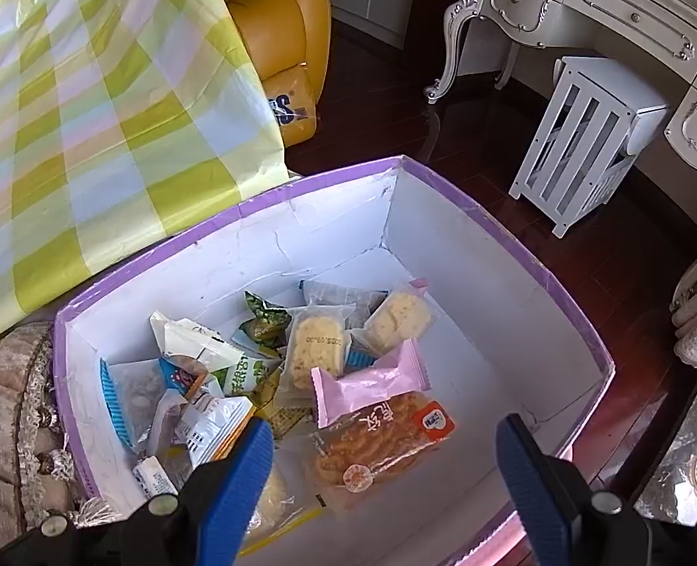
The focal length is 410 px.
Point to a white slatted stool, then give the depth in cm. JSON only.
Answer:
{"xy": [579, 144], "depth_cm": 92.4}

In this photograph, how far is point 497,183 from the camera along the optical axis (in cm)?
126.3

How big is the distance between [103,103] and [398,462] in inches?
16.64

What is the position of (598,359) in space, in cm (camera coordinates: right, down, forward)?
(17.2, 5.0, 24.1)

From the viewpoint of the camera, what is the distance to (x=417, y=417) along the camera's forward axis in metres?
0.276

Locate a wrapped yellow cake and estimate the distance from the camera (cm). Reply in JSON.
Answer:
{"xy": [315, 349], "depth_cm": 29.1}

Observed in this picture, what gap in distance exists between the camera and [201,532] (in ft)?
0.216

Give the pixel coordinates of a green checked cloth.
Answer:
(23,149)

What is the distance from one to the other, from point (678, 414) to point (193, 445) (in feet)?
3.907

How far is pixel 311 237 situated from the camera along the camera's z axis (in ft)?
1.163

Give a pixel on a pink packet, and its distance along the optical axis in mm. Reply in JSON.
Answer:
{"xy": [371, 379], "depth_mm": 263}

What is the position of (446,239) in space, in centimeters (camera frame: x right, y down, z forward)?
(8.4, -3.8, 34.7)

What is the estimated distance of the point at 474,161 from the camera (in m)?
1.322

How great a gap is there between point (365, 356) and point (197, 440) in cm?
14.0

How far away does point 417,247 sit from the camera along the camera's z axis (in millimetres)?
382

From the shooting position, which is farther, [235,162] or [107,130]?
[107,130]

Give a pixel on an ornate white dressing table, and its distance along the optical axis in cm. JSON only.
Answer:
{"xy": [652, 31], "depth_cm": 70.8}

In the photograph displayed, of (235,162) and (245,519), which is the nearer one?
(245,519)

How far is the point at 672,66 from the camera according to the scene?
2.332 ft

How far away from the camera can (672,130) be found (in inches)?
31.14

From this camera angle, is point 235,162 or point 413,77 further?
point 413,77

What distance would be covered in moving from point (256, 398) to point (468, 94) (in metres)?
1.746
